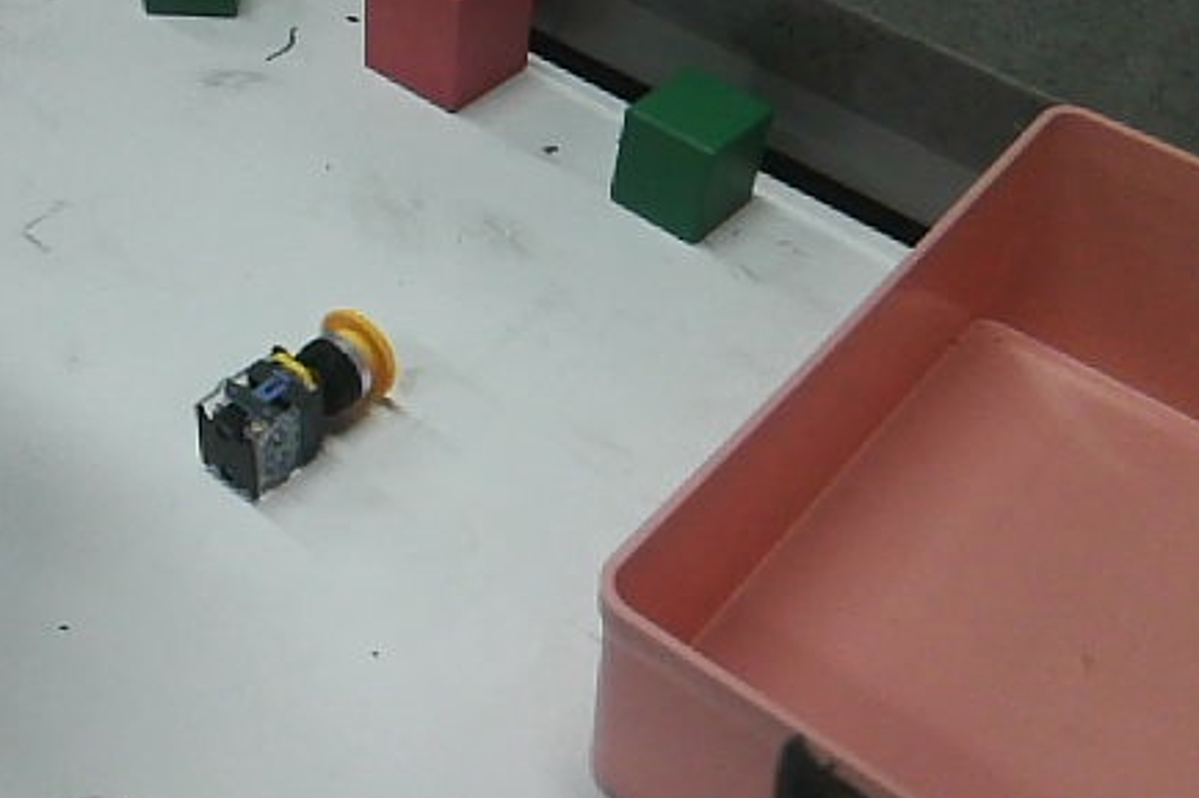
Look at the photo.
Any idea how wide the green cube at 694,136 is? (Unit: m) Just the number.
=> 0.065
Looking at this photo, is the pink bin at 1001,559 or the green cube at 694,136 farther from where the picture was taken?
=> green cube
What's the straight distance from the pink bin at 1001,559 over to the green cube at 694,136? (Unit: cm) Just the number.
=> 22.0
